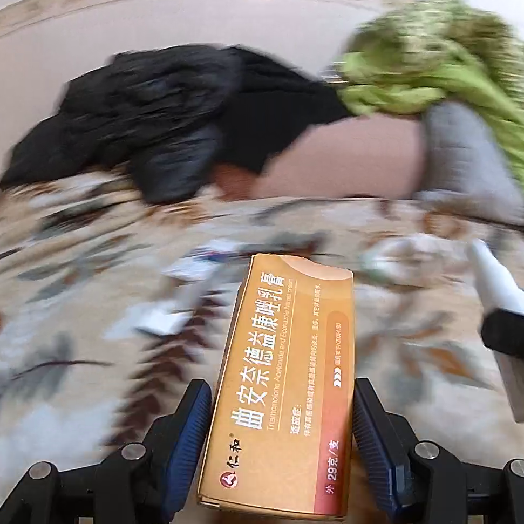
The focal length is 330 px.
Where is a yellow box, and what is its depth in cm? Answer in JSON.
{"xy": [277, 456], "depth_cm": 9.1}
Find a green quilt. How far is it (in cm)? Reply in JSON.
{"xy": [436, 47], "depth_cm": 54.5}
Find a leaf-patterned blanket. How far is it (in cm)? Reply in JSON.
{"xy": [22, 359], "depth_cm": 21.6}
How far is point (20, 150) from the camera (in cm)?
50.1
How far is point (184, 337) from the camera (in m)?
0.274
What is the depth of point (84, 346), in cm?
23.4
